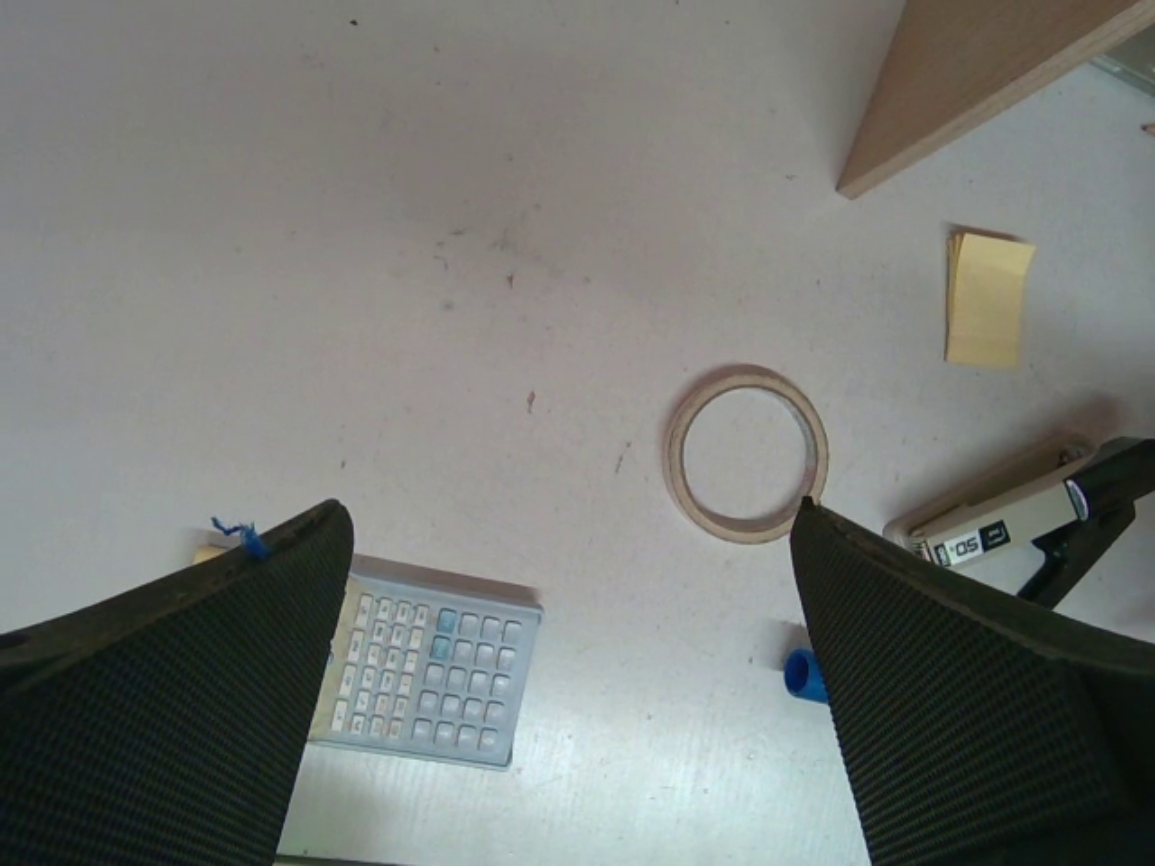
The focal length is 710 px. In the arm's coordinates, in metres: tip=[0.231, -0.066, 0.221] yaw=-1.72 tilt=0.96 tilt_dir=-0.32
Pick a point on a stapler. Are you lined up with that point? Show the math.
Stapler: pixel (1065, 497)
Going straight down, the gripper lands at: (474, 495)
Gap right in the image ≈ 0.308 m
Gap up in the image ≈ -0.002 m
Image right, in the arm's axes = (cos(yaw), sin(yaw)) = (cos(-1.72), sin(-1.72)) = (-0.149, -0.989)
Image up, in the arm's axes = (-sin(yaw), cos(yaw)) = (0.989, -0.149)
Move = gap right × image right + gap up × image up = 0.308 × (-0.149, -0.989) + (-0.002) × (0.989, -0.149) = (-0.048, -0.304) m
Target = tip + move = (0.231, -0.066) + (-0.048, -0.304) = (0.183, -0.370) m
Length of the move = √((-0.048)² + (-0.304)²) = 0.308 m
Lined up (within 0.02 m)? 0.308 ≥ 0.02, so no
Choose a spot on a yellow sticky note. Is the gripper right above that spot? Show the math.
Yellow sticky note: pixel (988, 266)
Going straight down, the gripper lands at: (474, 495)
Gap right in the image ≈ 0.300 m
Gap up in the image ≈ 0.134 m
Image right, in the arm's axes = (cos(yaw), sin(yaw)) = (cos(-1.72), sin(-1.72)) = (-0.149, -0.989)
Image up, in the arm's axes = (-sin(yaw), cos(yaw)) = (0.989, -0.149)
Move = gap right × image right + gap up × image up = 0.300 × (-0.149, -0.989) + 0.134 × (0.989, -0.149) = (0.088, -0.317) m
Target = tip + move = (0.231, -0.066) + (0.088, -0.317) = (0.319, -0.383) m
Length of the move = √(0.088² + (-0.317)²) = 0.329 m
Lined up (within 0.02 m)? 0.329 ≥ 0.02, so no
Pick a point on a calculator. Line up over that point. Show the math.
Calculator: pixel (426, 672)
Going straight down, the gripper lands at: (474, 495)
Gap right in the image ≈ -0.024 m
Gap up in the image ≈ -0.083 m
Image right, in the arm's axes = (cos(yaw), sin(yaw)) = (cos(-1.72), sin(-1.72)) = (-0.149, -0.989)
Image up, in the arm's axes = (-sin(yaw), cos(yaw)) = (0.989, -0.149)
Move = gap right × image right + gap up × image up = -0.024 × (-0.149, -0.989) + (-0.083) × (0.989, -0.149) = (-0.079, 0.036) m
Target = tip + move = (0.231, -0.066) + (-0.079, 0.036) = (0.152, -0.030) m
Length of the move = √((-0.079)² + 0.036²) = 0.087 m
Lined up already (within 0.02 m)? 0.087 ≥ 0.02, so no
